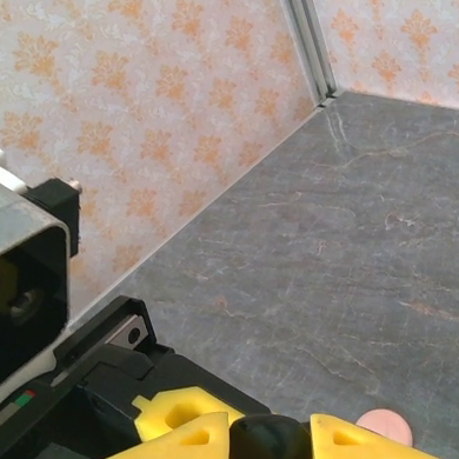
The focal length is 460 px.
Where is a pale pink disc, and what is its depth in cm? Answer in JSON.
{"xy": [383, 421], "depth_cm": 38.0}
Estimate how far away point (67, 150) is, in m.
0.633
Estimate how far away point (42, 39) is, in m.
0.565
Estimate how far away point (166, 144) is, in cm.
72.4
